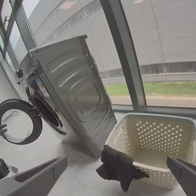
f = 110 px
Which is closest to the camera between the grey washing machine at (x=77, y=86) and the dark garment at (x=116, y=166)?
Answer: the dark garment
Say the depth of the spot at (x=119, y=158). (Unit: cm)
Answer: 37.3 cm
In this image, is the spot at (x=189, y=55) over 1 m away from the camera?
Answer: no
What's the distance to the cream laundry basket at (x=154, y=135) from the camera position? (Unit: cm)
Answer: 53.4 cm
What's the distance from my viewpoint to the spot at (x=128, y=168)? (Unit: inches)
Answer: 14.4 in
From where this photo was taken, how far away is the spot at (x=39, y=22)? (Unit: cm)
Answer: 123.0 cm
